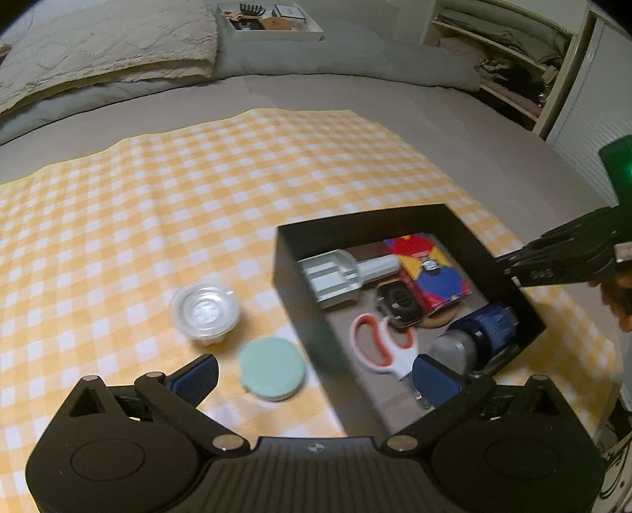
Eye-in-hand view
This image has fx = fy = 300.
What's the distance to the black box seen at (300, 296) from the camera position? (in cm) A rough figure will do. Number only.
21
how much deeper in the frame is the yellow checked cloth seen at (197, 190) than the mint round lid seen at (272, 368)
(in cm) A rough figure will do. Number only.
14
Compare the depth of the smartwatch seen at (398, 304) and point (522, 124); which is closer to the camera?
smartwatch seen at (398, 304)
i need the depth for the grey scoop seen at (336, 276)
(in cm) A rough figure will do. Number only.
27
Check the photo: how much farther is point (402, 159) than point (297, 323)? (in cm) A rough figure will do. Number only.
27
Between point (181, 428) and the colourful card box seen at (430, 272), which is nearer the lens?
point (181, 428)
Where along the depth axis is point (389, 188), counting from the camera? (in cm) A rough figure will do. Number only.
42
